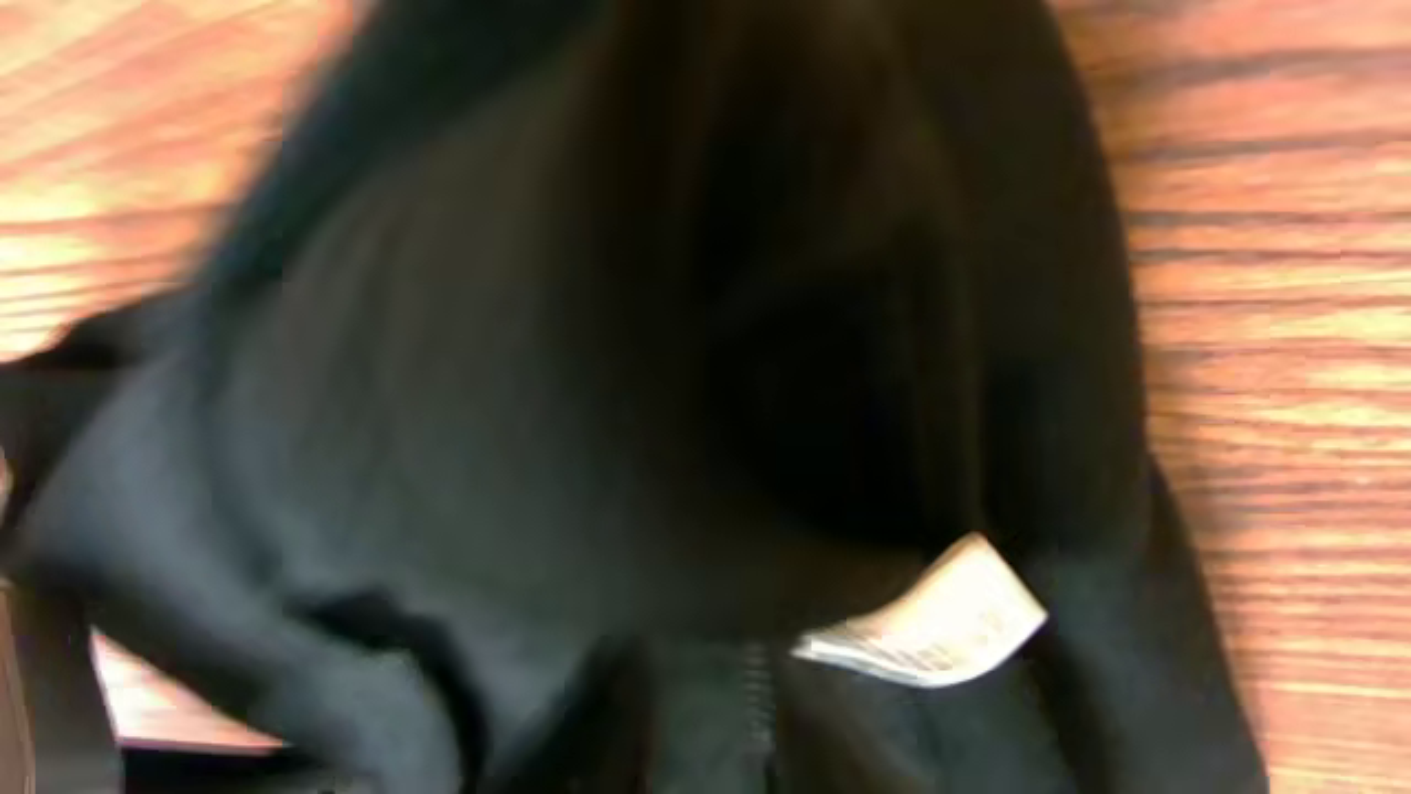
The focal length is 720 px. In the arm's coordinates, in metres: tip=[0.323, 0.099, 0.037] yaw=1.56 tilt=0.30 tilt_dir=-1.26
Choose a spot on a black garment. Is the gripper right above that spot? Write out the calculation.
Black garment: pixel (644, 334)
Going straight down, the gripper lands at: (735, 554)
Error right in the picture ~ -0.017 m
Error up in the picture ~ 0.032 m
Picture right, in the arm's axes = (cos(yaw), sin(yaw)) = (cos(1.56), sin(1.56)) = (0.011, 1.000)
Picture up, in the arm's axes = (-sin(yaw), cos(yaw)) = (-1.000, 0.011)
Move = error right * picture right + error up * picture up = -0.017 * (0.011, 1.000) + 0.032 * (-1.000, 0.011) = (-0.032, -0.017) m
Goal = tip + move = (0.323, 0.099) + (-0.032, -0.017) = (0.291, 0.082) m
Length of the move = sqrt((-0.032)**2 + (-0.017)**2) = 0.036 m
Lined up (within 0.02 m)? 0.036 >= 0.02, so no
